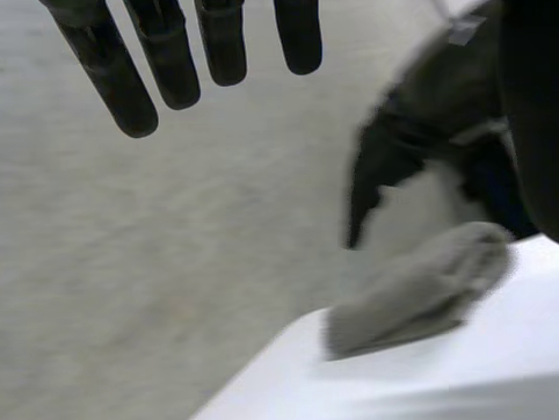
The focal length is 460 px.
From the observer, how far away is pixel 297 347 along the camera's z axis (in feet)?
2.339

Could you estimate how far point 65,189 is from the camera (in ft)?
2.263

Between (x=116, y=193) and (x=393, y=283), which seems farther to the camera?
(x=116, y=193)

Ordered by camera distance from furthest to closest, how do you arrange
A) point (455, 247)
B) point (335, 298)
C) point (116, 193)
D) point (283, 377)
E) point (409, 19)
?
1. point (409, 19)
2. point (335, 298)
3. point (116, 193)
4. point (283, 377)
5. point (455, 247)

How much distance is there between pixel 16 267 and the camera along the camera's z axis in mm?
609

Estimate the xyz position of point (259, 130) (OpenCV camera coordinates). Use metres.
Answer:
(-0.045, -0.180, 1.037)

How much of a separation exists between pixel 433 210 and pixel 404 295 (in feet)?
3.564

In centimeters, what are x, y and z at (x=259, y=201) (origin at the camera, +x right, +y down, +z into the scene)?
(-4.1, -1.8, 95.5)

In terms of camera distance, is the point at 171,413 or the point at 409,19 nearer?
the point at 171,413

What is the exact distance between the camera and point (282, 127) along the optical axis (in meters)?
1.099

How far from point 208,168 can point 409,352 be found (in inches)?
21.65

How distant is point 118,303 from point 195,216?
21.3 centimetres

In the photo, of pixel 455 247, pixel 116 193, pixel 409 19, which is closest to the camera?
pixel 455 247

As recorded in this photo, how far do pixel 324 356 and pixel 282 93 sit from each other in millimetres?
734

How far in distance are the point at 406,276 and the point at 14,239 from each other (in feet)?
1.669

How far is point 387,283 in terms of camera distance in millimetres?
510

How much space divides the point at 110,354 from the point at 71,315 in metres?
0.077

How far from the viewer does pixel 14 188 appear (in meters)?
0.644

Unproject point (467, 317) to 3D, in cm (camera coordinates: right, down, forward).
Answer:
(20.3, 11.6, 47.9)

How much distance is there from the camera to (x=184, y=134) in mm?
886

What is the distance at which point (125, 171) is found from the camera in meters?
0.770

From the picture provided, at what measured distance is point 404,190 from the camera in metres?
1.399

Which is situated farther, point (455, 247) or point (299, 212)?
point (299, 212)
